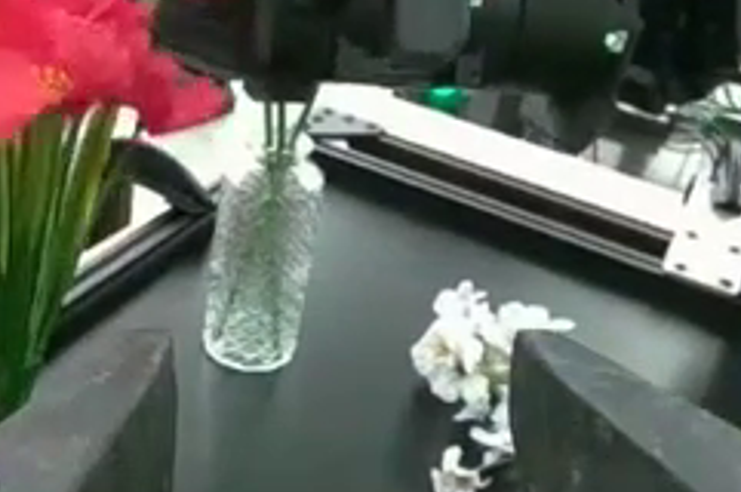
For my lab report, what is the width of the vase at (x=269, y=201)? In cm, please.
5.5 cm wide.
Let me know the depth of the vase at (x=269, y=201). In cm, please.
The depth is 52.1 cm.
